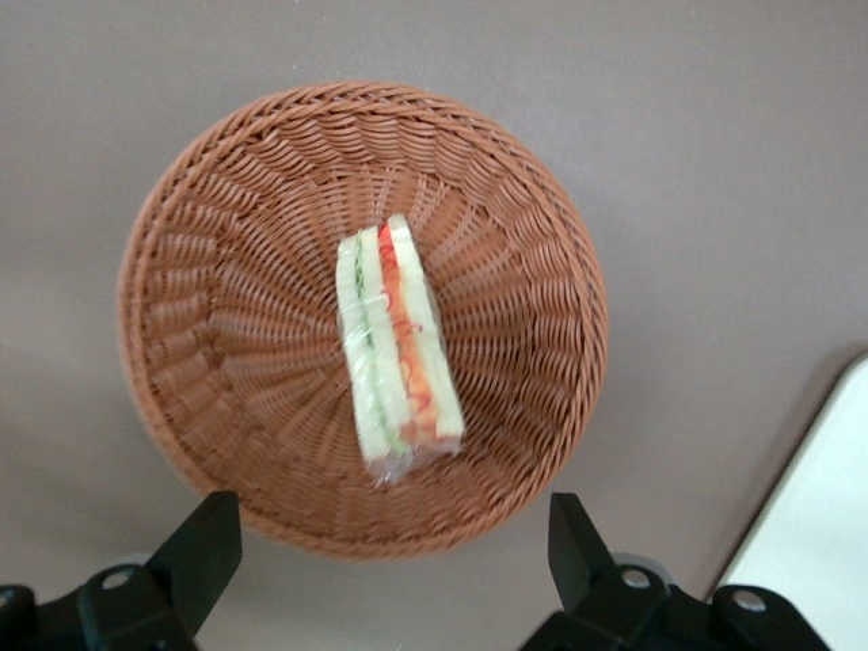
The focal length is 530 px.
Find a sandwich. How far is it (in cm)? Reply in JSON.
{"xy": [395, 353], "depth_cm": 26.8}
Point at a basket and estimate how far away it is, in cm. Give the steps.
Position in the image: (178, 271)
Opposite edges: (162, 176), (565, 460)
Size in the image = √((565 - 162)² + (460 - 176)²) = 493 px
Real size ≈ 28.8 cm
Depth = focal length × real size / size in the image = 530 × 28.8 / 493 = 31.0 cm
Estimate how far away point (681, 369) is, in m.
0.365
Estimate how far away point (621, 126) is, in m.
0.329
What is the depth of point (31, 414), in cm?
39.1
